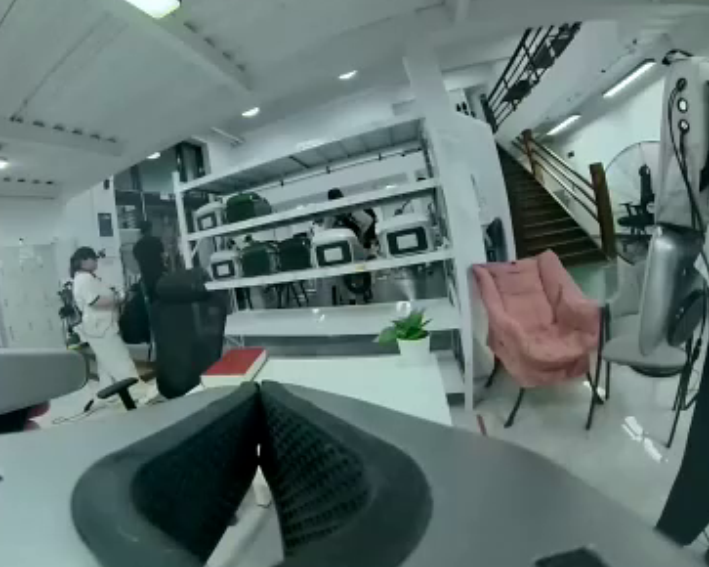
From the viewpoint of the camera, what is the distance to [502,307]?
6.742 ft

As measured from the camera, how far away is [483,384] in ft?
7.34

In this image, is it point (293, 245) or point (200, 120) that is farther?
point (200, 120)

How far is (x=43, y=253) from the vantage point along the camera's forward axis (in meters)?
2.66

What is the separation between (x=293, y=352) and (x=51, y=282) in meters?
3.68

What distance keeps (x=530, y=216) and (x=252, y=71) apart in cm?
507.5

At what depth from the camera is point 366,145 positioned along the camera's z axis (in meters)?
2.15

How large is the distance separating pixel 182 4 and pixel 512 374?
3127 mm

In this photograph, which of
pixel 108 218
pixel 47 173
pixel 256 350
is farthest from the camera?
pixel 108 218

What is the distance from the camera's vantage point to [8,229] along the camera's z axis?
227.6cm

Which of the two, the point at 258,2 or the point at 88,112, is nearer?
the point at 258,2

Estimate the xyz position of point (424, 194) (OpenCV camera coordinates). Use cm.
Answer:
(52.9, -62.7, 215.6)

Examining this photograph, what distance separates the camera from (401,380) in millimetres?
947

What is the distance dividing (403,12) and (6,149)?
4.40 metres

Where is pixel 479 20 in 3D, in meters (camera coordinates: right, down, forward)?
(1.194, -2.037, 1.925)

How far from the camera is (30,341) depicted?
2.42m

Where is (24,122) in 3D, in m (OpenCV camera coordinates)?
(-3.059, -1.508, 1.386)

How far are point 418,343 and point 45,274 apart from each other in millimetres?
4766

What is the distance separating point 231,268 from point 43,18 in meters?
2.31

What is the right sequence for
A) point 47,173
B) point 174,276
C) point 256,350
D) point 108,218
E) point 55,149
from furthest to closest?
point 108,218 > point 47,173 > point 55,149 > point 174,276 > point 256,350

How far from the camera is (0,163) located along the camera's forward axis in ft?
4.33

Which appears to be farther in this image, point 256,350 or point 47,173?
point 47,173

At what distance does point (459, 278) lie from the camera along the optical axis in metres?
1.83
